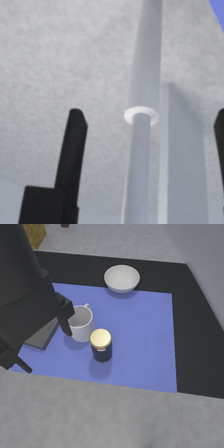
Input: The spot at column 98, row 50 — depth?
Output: 1.49 m
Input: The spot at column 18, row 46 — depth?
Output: 1.56 m
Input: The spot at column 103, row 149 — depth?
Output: 2.57 m
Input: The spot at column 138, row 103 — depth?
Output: 0.60 m
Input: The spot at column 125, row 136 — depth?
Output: 2.29 m
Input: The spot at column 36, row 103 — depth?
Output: 2.06 m
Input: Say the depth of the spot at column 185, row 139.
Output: 1.58 m
